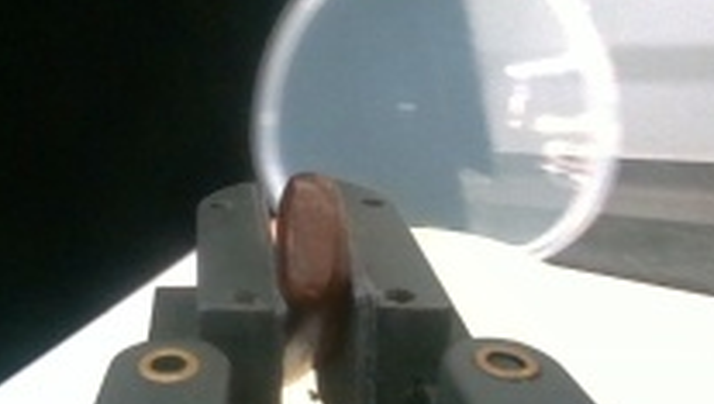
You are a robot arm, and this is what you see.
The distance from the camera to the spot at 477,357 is 7.6 centimetres.
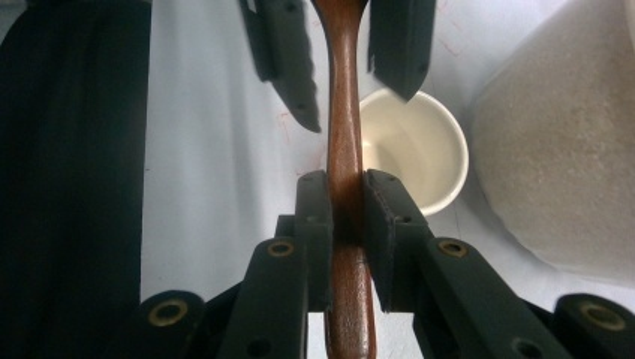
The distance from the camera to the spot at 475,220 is 22.3 centimetres.
